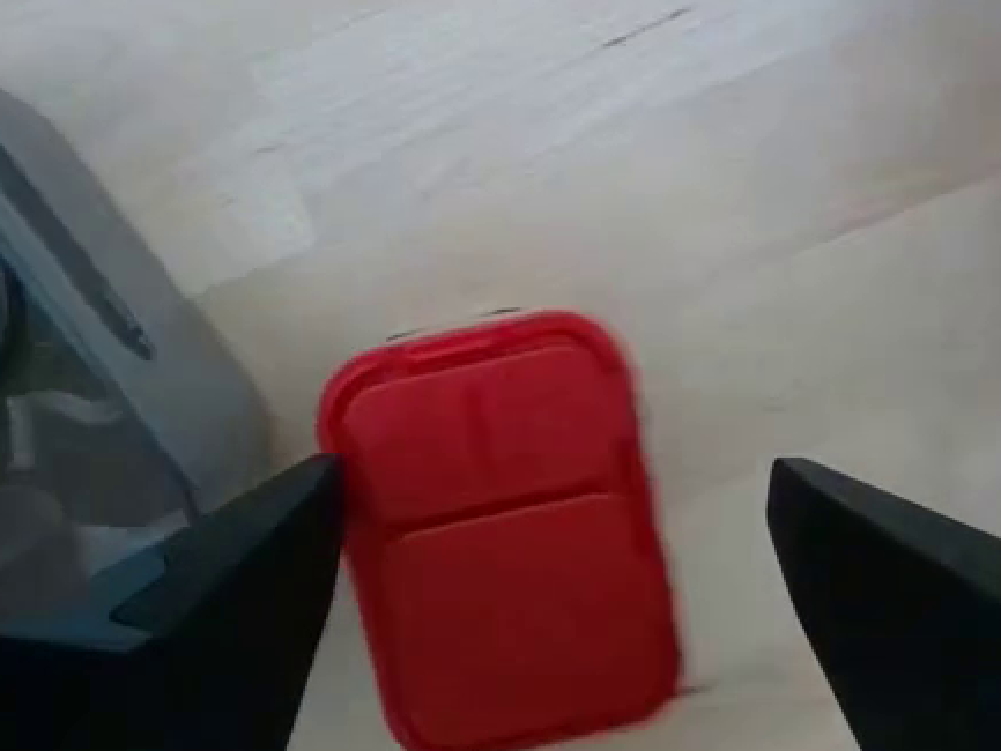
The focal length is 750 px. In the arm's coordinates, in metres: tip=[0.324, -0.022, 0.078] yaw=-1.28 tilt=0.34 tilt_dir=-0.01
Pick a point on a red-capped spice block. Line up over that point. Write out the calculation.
Red-capped spice block: pixel (477, 424)
Going straight down, the gripper lands at: (536, 489)
Error right in the image ≈ -0.009 m
Error up in the image ≈ 0.010 m
Image right, in the arm's axes = (cos(yaw), sin(yaw)) = (cos(-1.28), sin(-1.28)) = (0.287, -0.958)
Image up, in the arm's axes = (-sin(yaw), cos(yaw)) = (0.958, 0.287)
Move = error right × image right + error up × image up = -0.009 × (0.287, -0.958) + 0.010 × (0.958, 0.287) = (0.007, 0.011) m
New position = tip + move = (0.324, -0.022) + (0.007, 0.011) = (0.331, -0.011) m
Length of the move = √(0.007² + 0.011²) = 0.013 m
Lined up before the move (within 0.02 m)? 0.013 < 0.02, so yes
